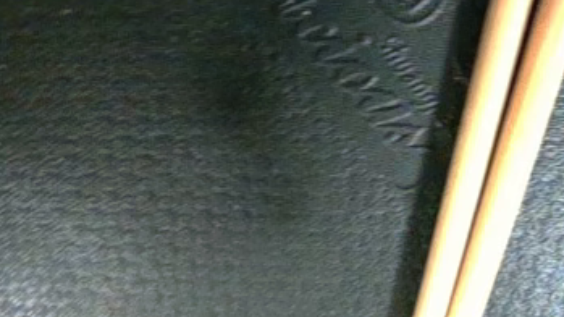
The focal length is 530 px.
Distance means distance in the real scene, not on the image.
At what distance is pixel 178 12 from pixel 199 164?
1.41 inches

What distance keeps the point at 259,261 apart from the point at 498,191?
0.196 feet

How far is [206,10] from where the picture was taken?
118mm

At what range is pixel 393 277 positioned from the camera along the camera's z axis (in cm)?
13.6

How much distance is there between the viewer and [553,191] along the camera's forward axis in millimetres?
129

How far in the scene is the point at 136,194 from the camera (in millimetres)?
131

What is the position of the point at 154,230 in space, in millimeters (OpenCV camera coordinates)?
(-33, 19, 133)

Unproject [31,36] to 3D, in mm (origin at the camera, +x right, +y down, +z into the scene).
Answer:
(-59, -29, 119)

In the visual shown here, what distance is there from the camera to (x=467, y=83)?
0.12m

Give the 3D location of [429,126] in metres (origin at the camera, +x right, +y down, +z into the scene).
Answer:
(0.034, -0.007, 0.125)

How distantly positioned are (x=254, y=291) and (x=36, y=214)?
0.201 feet

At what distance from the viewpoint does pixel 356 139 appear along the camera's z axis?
0.13 meters

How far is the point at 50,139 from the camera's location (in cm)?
12.7

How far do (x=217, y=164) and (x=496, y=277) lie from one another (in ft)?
0.25

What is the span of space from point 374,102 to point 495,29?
1.14 inches

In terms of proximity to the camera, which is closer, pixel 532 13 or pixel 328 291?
pixel 532 13

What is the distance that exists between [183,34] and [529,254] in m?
0.10

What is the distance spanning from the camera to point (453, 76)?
12.2 centimetres

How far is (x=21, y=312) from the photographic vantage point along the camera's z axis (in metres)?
0.14
